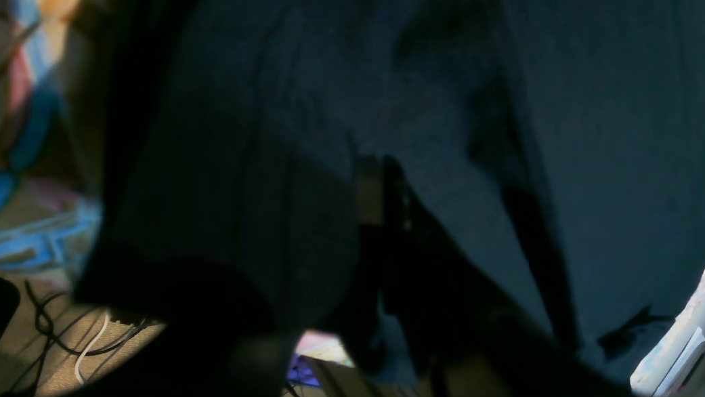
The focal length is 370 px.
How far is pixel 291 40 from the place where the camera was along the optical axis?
0.097 m

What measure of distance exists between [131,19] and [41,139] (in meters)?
0.036

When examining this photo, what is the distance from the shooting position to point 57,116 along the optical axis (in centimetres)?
8.8

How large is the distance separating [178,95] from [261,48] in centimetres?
2.3

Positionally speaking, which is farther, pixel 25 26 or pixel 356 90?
pixel 356 90

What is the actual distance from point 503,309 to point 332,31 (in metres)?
0.083

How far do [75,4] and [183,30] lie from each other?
24mm

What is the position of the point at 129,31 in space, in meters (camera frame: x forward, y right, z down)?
(0.083, -0.050, -0.037)

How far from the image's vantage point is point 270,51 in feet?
0.310

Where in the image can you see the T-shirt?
[531, 125]

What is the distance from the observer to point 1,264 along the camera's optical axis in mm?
93

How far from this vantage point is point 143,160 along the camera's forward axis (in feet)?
0.287

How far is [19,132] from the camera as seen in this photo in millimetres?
86

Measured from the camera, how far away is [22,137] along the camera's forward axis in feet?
0.283

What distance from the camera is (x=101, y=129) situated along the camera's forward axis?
8.7 centimetres

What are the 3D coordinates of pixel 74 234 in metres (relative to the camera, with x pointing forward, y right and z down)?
(0.093, -0.069, 0.009)
